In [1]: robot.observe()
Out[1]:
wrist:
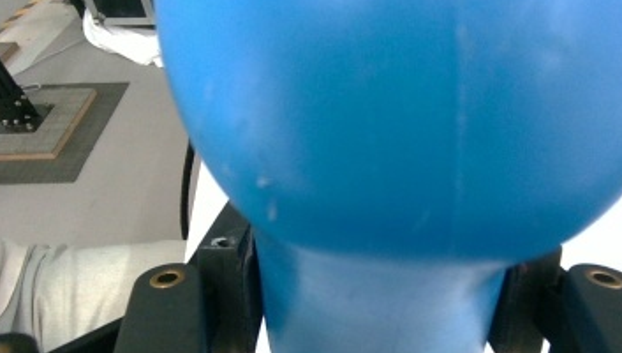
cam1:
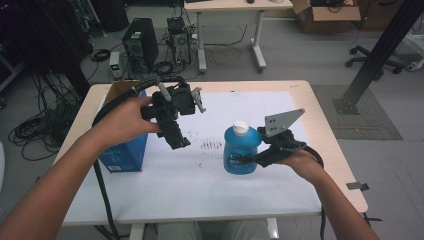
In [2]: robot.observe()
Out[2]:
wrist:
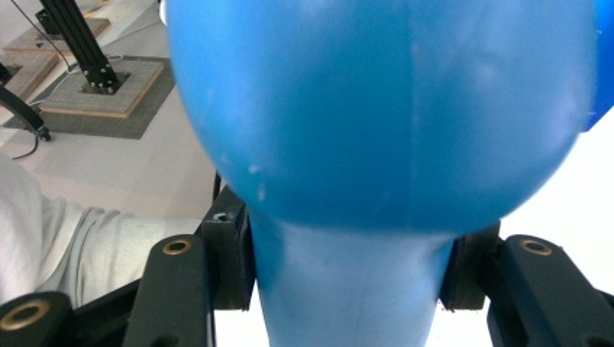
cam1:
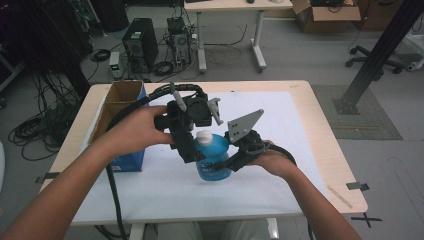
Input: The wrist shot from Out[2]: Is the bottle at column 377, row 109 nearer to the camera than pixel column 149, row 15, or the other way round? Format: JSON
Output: {"answer": "bottle at column 377, row 109"}
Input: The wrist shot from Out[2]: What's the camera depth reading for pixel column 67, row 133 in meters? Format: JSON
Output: {"answer_m": 1.24}
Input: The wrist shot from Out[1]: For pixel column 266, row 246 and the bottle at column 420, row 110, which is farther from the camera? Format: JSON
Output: {"answer": "pixel column 266, row 246"}
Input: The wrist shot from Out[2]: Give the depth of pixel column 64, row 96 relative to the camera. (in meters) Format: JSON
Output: {"answer_m": 1.35}
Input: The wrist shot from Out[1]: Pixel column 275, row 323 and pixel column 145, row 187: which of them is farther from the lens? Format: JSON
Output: {"answer": "pixel column 145, row 187"}
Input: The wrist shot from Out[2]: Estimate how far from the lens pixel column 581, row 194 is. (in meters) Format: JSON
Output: {"answer_m": 0.29}
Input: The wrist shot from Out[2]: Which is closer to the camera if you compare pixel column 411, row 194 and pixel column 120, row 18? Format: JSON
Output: {"answer": "pixel column 411, row 194"}
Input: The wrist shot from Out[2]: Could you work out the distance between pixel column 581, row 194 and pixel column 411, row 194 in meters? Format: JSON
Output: {"answer_m": 0.35}
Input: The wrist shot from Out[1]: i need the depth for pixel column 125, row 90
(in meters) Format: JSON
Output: {"answer_m": 1.60}
